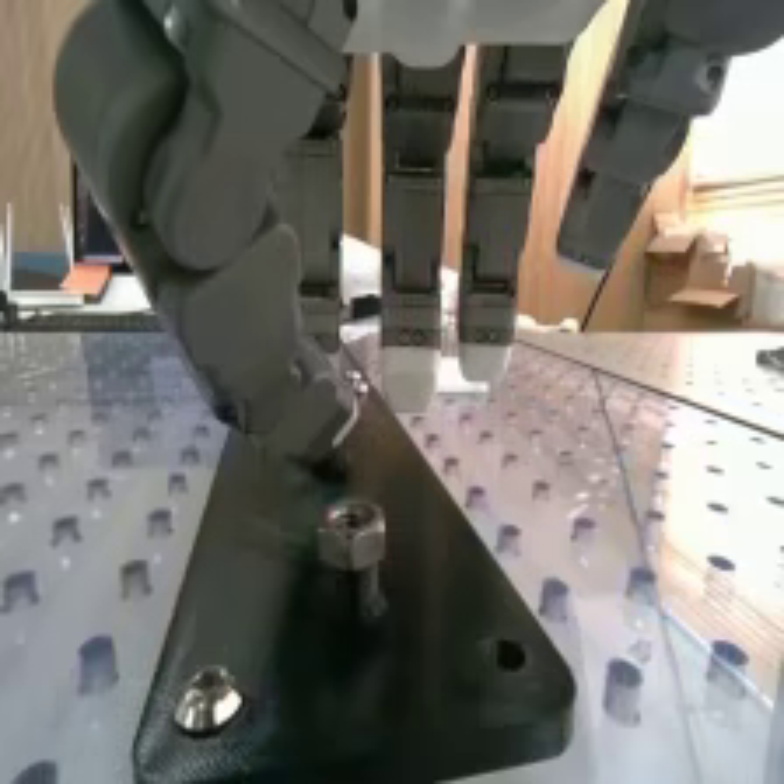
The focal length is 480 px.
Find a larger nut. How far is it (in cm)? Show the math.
Position in the image: (351, 533)
Edge pixels: (351, 502), (351, 568)
Size in the image = 568 - 502 = 66 px
True size: about 1.3 cm
Distance = focal length * true size / size in the image = 480 * 1.3 / 66 = 9.5 cm
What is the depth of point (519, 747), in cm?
7.3
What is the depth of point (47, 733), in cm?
7.8
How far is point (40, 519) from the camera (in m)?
0.138
